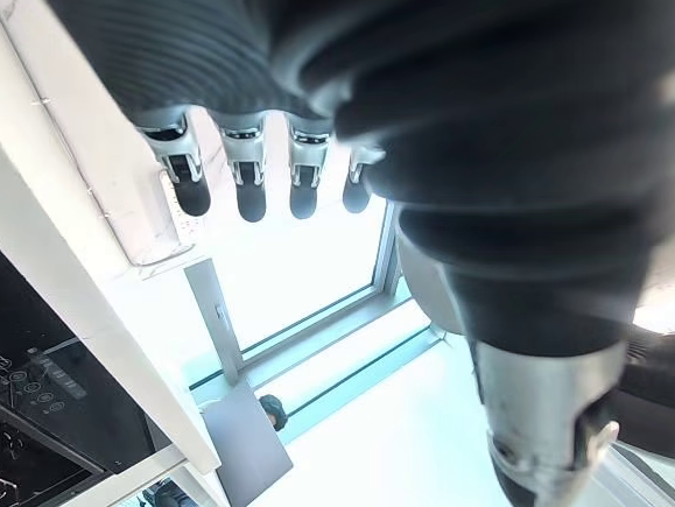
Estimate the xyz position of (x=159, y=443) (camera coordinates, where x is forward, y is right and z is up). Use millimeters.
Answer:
(547, -276, -294)

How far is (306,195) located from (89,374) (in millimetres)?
369

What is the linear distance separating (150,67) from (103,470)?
646 mm

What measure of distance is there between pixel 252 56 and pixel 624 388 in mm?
159

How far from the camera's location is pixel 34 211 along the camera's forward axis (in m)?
0.217

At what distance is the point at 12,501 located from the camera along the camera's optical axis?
1.429ft

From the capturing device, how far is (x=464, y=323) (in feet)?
0.233

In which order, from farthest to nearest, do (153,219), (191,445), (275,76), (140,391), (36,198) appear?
(153,219)
(191,445)
(140,391)
(36,198)
(275,76)

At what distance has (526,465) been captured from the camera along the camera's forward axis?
0.262 ft

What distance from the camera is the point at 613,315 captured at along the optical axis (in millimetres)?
59

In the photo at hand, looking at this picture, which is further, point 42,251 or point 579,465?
point 42,251

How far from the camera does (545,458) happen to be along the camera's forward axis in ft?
0.252

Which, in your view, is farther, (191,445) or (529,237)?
(191,445)

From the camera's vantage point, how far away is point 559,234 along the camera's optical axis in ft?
0.168

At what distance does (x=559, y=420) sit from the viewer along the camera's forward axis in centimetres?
7.1

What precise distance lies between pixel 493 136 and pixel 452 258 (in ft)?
0.070

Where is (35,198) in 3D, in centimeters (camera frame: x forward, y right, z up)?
(21.4, -18.2, 3.3)

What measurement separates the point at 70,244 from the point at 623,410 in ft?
1.015

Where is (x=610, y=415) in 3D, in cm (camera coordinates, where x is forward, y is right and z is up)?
(7.3, 5.7, -3.4)

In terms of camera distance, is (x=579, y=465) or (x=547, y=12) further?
(x=579, y=465)

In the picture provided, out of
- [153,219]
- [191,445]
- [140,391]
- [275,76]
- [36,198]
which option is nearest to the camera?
[275,76]

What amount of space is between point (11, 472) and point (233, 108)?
0.590 m

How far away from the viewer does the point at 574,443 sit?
0.241 feet
